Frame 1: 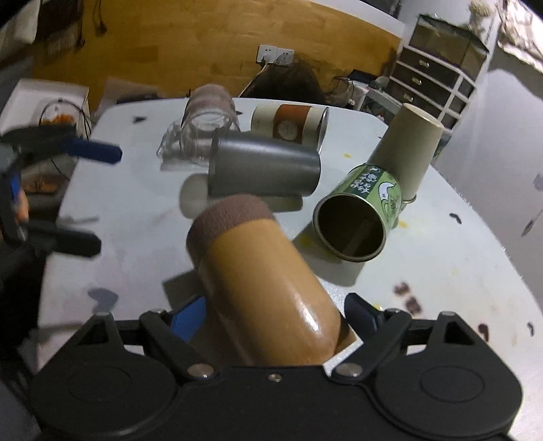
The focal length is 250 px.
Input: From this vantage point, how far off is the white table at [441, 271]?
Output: Around 271 mm.
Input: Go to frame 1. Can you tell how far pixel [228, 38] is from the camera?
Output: Somewhere near 787 mm.
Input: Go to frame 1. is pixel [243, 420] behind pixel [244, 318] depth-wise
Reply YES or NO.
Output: NO
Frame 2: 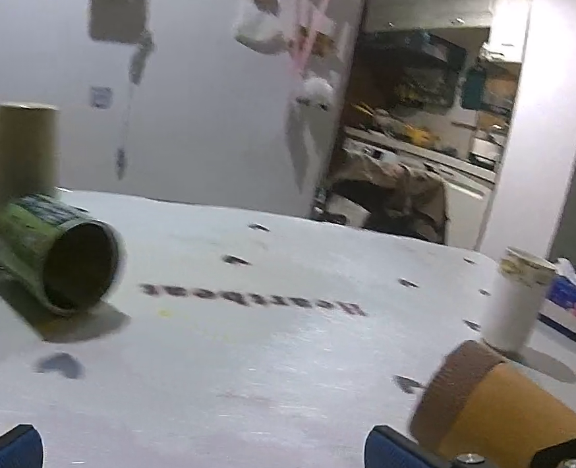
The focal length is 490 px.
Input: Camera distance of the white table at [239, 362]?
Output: Estimated at 323 mm.
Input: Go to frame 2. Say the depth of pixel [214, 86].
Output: It's about 1265 mm away.
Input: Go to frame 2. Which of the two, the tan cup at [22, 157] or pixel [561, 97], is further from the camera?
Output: Pixel [561, 97], it's more distant.
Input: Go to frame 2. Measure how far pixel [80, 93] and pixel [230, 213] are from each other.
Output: I'd say 693 mm.
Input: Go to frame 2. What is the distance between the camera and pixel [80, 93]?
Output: About 1151 mm from the camera.
